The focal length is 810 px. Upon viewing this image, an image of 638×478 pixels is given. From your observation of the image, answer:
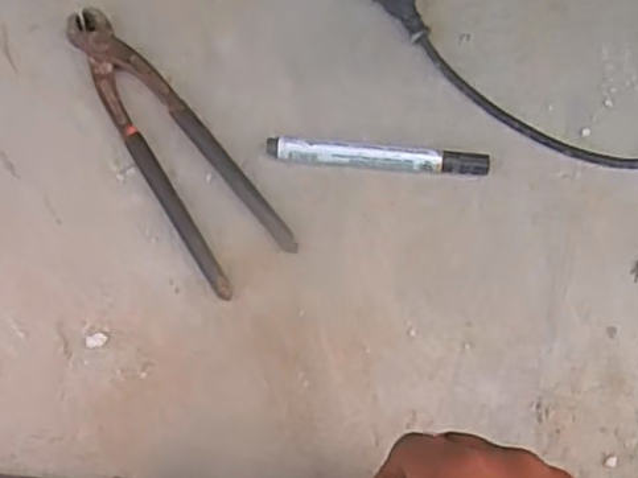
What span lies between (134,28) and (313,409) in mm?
295

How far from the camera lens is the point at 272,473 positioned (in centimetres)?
47.9

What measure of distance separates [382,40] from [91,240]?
9.33 inches

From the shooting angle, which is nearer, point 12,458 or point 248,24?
point 12,458

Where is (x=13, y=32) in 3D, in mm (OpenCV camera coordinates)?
(-214, -145, 581)

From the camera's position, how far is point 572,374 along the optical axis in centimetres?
48.4

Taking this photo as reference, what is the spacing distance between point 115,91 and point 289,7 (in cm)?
13.5

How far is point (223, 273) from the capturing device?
1.674 feet

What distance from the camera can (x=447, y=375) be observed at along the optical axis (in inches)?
19.35

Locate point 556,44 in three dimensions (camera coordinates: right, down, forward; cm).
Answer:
(16.3, -13.4, 55.3)

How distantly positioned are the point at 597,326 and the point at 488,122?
0.498 ft

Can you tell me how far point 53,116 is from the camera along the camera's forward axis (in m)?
0.561

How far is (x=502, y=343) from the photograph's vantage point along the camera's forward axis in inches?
19.40

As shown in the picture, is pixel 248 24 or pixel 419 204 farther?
pixel 248 24

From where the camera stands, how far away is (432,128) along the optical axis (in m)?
0.543

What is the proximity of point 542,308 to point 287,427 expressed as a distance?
171 mm

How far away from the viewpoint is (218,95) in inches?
22.01

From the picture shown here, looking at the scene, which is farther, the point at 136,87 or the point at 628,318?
the point at 136,87

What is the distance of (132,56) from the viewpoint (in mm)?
555

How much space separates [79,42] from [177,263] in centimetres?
16.9

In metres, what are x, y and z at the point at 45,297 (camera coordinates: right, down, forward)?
(-0.172, 0.037, 0.521)
